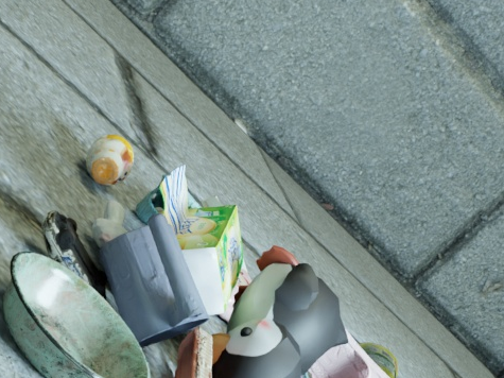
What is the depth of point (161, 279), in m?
0.907
